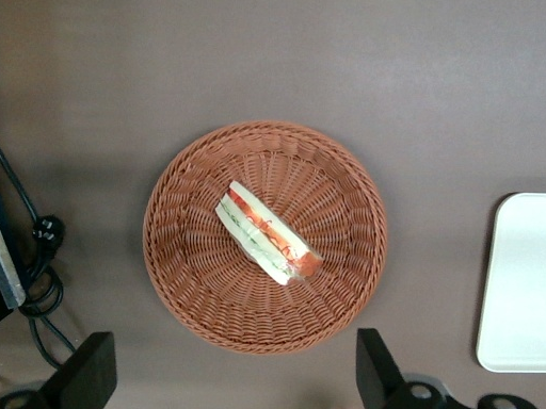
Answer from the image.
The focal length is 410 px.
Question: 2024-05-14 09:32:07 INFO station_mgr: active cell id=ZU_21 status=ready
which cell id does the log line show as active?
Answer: The active cell id is ZU_21.

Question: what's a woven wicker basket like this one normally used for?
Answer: It's normally used for holding or serving things like bread, fruit or other food.

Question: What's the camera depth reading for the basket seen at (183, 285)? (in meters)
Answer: 0.541 m

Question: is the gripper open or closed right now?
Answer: The gripper is open, with its two black fingers spread wide apart.

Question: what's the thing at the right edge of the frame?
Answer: It's a flat, pale white tray or board with rounded corners, partly cut off by the frame.

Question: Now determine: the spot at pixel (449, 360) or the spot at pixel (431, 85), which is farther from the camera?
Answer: the spot at pixel (449, 360)

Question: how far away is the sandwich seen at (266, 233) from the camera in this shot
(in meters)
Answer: 0.478 m

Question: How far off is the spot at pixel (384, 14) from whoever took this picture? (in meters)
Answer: 0.495 m

